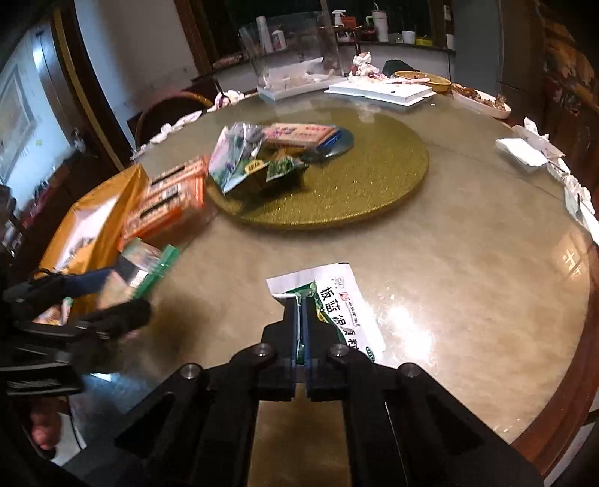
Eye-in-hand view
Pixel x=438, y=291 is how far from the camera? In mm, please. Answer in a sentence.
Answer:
Pixel x=438, y=291 has a depth from the camera of 167 millimeters.
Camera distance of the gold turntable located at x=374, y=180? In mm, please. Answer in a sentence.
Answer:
Measured from the camera, the gold turntable located at x=374, y=180 is 238 millimeters away.
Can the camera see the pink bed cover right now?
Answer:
no
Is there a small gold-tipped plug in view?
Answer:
no
